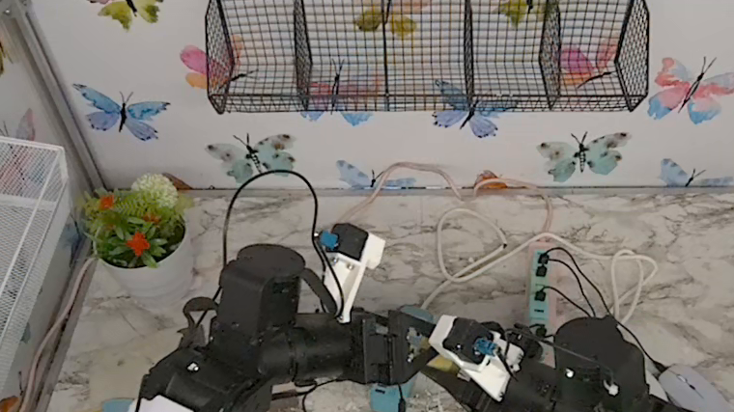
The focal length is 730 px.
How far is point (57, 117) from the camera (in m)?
1.111
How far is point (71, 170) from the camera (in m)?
1.193
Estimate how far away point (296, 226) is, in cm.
119.4
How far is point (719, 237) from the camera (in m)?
1.181
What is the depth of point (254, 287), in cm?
57.1
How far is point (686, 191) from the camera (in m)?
1.259
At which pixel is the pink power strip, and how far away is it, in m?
(538, 259), 1.042 m
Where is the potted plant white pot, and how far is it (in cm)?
(126, 283), 102.5 cm
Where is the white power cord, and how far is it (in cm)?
(440, 216), 120.2 cm
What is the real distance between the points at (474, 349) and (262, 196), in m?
0.722
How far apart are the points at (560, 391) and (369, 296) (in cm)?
52.1
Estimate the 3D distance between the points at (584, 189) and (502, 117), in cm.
21.9
